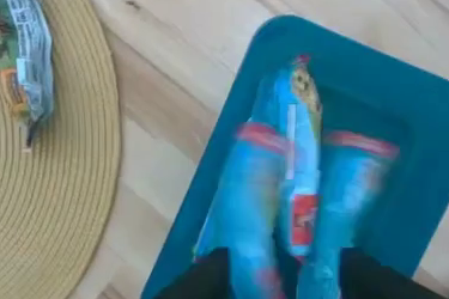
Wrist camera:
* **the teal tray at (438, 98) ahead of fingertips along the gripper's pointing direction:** 11.3 centimeters
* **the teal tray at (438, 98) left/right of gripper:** right
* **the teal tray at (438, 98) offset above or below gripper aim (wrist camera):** up 3.3 centimeters
